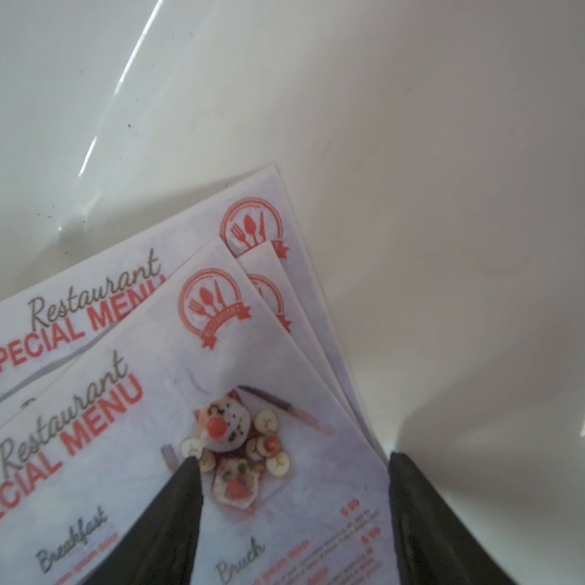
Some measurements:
Tell me the along-axis distance from the gripper's tips to the floppy SPECIAL MENU at (198, 380).
Roughly 0.015 m ahead of the tips.

Give the two-axis move, ignoring depth, that centers the gripper on the floppy SPECIAL MENU at (198, 380).
Move the gripper 0.031 m left and 0.020 m up.

